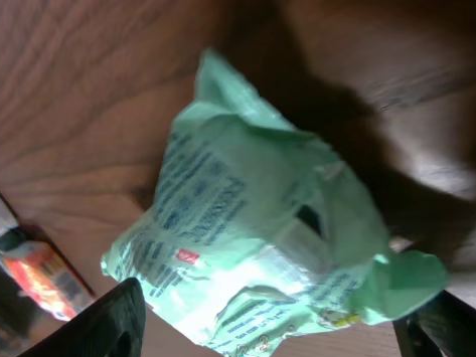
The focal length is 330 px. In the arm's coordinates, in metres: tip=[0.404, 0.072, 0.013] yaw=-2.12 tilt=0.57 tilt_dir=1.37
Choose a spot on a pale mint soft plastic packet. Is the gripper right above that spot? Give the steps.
Pale mint soft plastic packet: pixel (261, 259)
Spot straight below the gripper: (256, 299)
Offset right in the image ≈ 0.008 m
Offset up in the image ≈ 0.033 m
Image right, in the arm's axes = (cos(yaw), sin(yaw)) = (cos(-2.12), sin(-2.12)) = (-0.522, -0.853)
Image up, in the arm's axes = (-sin(yaw), cos(yaw)) = (0.853, -0.522)
Move = offset right * image right + offset up * image up = 0.008 * (-0.522, -0.853) + 0.033 * (0.853, -0.522) = (0.024, -0.024) m
Goal = tip + move = (0.404, 0.072) + (0.024, -0.024) = (0.428, 0.048) m
Distance to move = sqrt(0.024^2 + (-0.024)^2) = 0.034 m
Lined up (within 0.02 m)? 0.034 >= 0.02, so no
